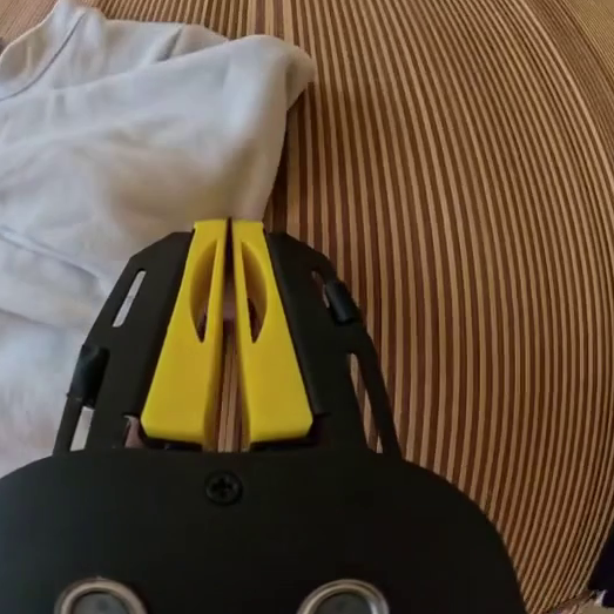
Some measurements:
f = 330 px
**How much distance lies between the point at x=454, y=407 and the point at x=316, y=215, point to point, in centimeters?**
14.2 cm

**Quick one: depth of the point at x=190, y=18, in centimeters?**
21.7 cm

**The point at x=281, y=216 — depth, in centimeters?**
19.4 cm

**Does the point at x=454, y=407 sit beyond the 8.3 cm mark from the camera? Reply YES or NO.**
YES

**Tell me how far it is between the point at x=281, y=216 and the point at x=395, y=279. I need it in centimeters.**
7.8 cm

**Tell me the distance from the camera to the point at x=316, y=215. I need it in centimeters.**
19.6 cm

**At what distance from the camera does the point at x=503, y=90 appear, in centimeters?**
21.7 cm

**Along the viewing direction, how far away is the point at x=297, y=221, in centimeters?**
19.4 cm

